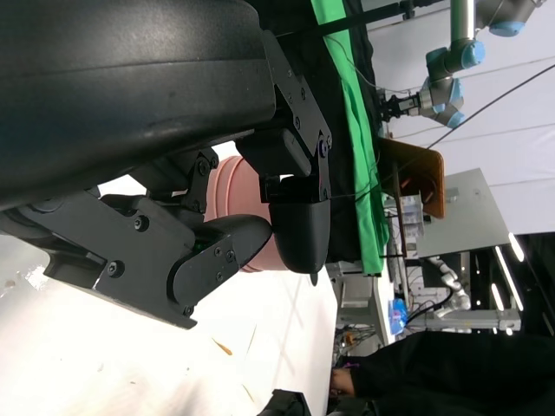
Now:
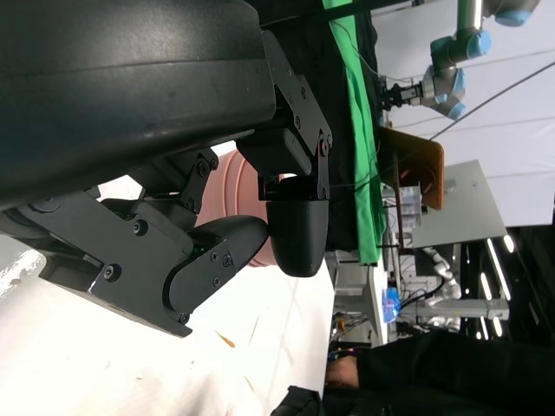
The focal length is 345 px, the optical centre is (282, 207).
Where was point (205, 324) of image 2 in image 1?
[203, 330]
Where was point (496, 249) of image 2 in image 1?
[505, 258]
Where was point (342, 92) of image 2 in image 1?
[338, 104]
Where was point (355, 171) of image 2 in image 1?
[355, 181]
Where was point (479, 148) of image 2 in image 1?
[480, 157]
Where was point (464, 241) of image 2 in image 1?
[469, 249]
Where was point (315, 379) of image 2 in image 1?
[317, 390]
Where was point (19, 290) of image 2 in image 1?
[15, 292]
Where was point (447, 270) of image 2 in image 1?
[455, 281]
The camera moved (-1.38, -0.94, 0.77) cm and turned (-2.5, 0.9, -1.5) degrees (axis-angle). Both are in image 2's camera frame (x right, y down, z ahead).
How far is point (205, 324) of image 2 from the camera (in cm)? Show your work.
In image 1: (203, 330)
Lens distortion: small
With the camera's turn undone = (203, 330) rotated by (2.5, -0.9, 1.5) degrees = (195, 312)
Parallax in y = 312 - 324 = -12 px
Pixels from centre = 312 - 207 = 105 px
Depth = (focal length * move down - pixels from centre * move ahead) / parallax = (345 * (-0.94) - 105 * 0.77) / (-12) = (-324.3 - 80.85) / (-12) = -405.15 / (-12) = 33.8 cm
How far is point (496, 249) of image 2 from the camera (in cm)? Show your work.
In image 1: (505, 258)
Lens distortion: small
With the camera's turn undone = (505, 258) rotated by (2.5, -0.9, 1.5) degrees = (495, 248)
Parallax in x = 495 - 496 = -1 px, too small to triangulate
Estimated depth ≈ 467.4 cm
